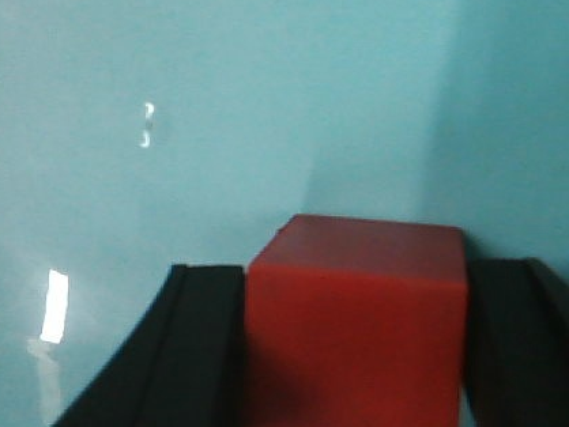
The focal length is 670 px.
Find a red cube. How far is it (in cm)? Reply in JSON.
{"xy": [354, 327], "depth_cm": 10.1}
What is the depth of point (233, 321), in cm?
9.7
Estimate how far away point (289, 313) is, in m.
0.103
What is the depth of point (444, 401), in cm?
10.1
